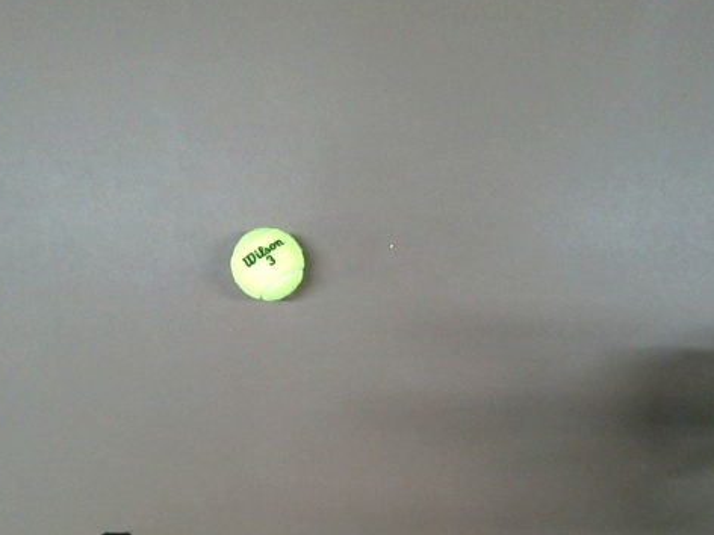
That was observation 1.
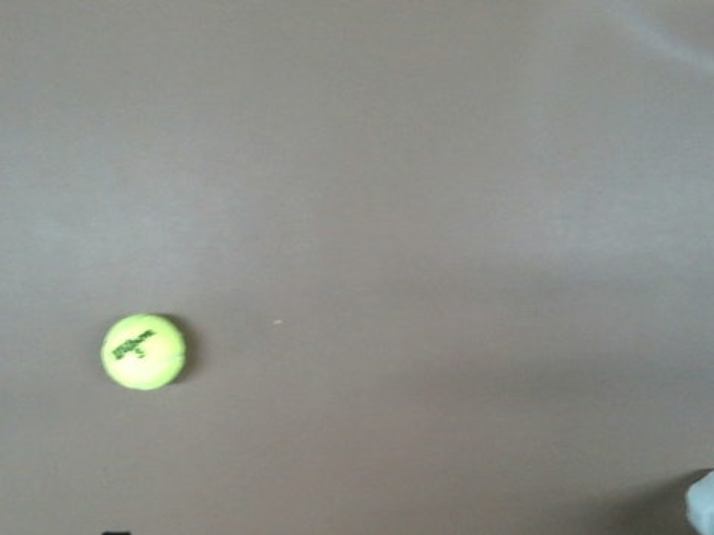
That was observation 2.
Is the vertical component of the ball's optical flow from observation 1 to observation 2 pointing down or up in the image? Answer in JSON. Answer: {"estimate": "down"}
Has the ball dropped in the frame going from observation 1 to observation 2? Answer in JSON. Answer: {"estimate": "yes"}
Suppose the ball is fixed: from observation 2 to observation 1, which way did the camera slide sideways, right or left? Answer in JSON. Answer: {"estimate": "left"}
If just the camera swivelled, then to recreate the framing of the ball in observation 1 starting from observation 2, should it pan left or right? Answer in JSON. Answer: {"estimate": "left"}
